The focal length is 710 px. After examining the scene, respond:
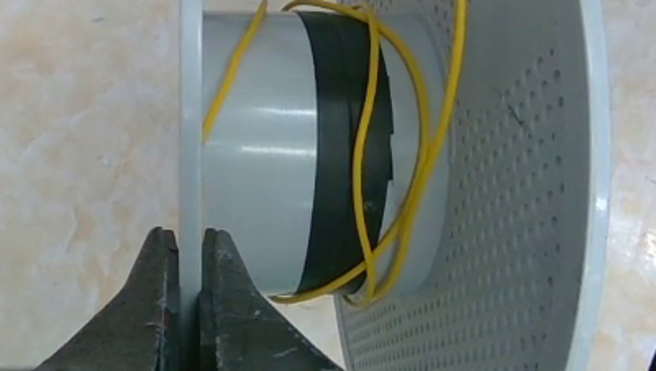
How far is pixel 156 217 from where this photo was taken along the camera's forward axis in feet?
1.315

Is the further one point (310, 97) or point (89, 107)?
point (89, 107)

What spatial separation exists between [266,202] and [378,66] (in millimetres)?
42

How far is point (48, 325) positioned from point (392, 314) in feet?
0.853

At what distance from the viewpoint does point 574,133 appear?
0.120 metres

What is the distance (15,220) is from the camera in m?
0.393

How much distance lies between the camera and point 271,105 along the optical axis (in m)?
0.167

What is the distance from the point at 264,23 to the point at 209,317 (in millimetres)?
102

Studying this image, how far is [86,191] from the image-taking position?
400 millimetres

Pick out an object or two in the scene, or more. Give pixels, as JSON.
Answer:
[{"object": "thin yellow cable", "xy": [458, 2]}]

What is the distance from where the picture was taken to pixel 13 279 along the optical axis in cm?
38.6

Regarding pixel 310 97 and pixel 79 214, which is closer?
pixel 310 97

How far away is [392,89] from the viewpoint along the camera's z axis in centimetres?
17.3

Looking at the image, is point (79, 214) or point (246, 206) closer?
point (246, 206)

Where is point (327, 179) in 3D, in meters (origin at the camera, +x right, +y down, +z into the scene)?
(-0.001, -0.001, 0.170)

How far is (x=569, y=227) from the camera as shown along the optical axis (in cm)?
12.2

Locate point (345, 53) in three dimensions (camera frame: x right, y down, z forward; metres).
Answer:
(0.004, -0.032, 0.176)

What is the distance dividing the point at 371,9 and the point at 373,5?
0.059 feet
